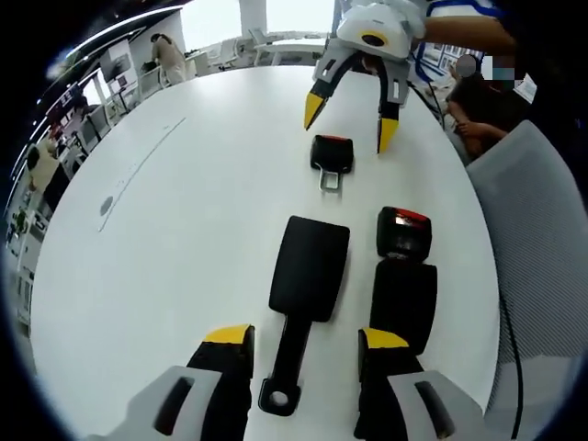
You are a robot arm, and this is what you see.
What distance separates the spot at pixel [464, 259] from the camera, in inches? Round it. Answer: 7
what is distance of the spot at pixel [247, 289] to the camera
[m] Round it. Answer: 0.16
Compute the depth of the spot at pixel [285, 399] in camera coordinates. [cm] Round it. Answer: 11
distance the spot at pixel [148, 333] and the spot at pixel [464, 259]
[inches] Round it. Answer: 14
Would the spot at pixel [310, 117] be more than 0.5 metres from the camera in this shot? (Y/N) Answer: N
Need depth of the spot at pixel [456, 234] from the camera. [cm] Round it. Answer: 19
